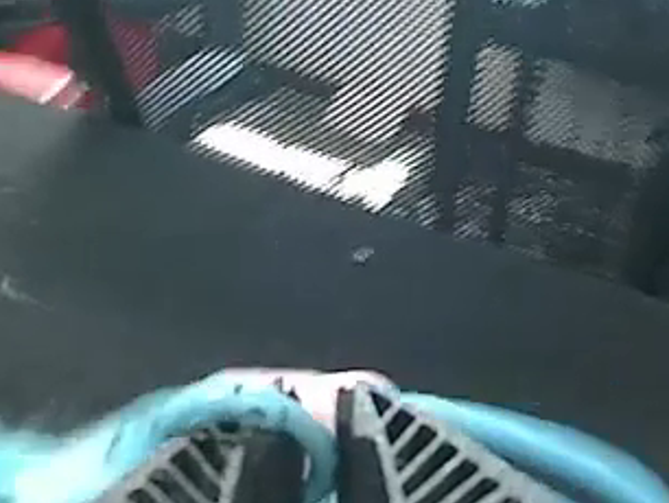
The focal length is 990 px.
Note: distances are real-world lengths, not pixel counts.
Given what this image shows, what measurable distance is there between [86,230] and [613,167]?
28.8 centimetres

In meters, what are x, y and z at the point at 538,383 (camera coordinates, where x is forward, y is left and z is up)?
(0.428, -0.089, -0.058)

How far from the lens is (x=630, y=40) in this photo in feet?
1.64

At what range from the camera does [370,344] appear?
1.470 ft

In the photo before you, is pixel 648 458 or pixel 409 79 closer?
pixel 648 458

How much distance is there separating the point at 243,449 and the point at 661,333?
381 mm

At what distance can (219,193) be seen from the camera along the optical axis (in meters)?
0.56

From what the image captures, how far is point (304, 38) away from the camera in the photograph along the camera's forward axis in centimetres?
57.4

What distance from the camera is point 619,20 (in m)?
0.50

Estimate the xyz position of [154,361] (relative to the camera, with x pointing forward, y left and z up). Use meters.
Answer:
(0.433, 0.078, -0.048)

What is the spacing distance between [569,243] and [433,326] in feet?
0.52

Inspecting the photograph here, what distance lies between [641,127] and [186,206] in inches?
9.88

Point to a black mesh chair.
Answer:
[576, 47]

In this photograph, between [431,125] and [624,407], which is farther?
[431,125]

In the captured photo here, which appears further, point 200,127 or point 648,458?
point 200,127

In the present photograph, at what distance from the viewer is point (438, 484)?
0.11 m

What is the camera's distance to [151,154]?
599 mm

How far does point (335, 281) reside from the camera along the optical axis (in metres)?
0.49
